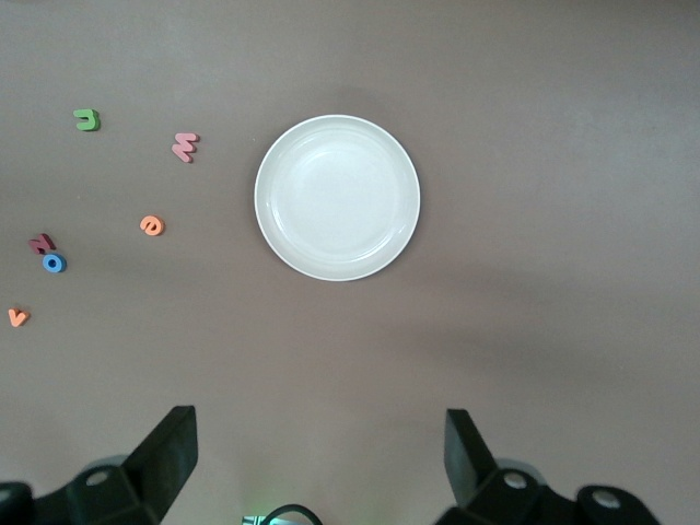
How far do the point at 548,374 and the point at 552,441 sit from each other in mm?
107

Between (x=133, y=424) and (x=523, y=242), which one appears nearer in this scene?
(x=523, y=242)

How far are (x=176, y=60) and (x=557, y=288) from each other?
0.548 m

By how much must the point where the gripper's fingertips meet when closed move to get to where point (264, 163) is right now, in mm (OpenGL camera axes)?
(-93, 178, -332)

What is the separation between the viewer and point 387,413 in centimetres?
60.2

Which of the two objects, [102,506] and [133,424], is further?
[133,424]

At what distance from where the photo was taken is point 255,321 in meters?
0.574

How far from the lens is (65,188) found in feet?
1.754

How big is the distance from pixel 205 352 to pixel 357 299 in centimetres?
22.7

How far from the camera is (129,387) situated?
0.606 m

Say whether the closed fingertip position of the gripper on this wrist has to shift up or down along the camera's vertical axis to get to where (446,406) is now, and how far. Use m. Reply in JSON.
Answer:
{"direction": "down", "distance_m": 0.141}

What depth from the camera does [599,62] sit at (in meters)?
0.481

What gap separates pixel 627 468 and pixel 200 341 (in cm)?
63.8

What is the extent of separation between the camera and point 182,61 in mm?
493

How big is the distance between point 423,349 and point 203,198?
0.350m

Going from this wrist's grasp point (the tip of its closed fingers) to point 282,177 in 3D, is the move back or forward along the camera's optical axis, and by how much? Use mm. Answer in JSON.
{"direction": "forward", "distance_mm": 349}

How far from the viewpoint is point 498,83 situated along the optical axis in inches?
19.28

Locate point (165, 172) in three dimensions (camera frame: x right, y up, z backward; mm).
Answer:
(-234, 115, -526)

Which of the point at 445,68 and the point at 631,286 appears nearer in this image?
the point at 445,68

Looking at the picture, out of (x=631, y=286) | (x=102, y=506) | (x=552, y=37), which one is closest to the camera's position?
(x=102, y=506)

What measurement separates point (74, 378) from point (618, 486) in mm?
806

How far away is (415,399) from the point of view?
59.5 cm

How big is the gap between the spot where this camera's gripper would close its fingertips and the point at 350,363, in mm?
428

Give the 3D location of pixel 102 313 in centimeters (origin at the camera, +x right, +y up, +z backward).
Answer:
(-34.4, -6.8, -57.7)

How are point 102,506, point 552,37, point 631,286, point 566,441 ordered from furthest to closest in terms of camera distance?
point 566,441 → point 631,286 → point 552,37 → point 102,506

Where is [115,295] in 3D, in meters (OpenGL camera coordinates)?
(-0.322, -0.043, -0.571)

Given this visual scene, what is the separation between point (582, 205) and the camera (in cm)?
52.2
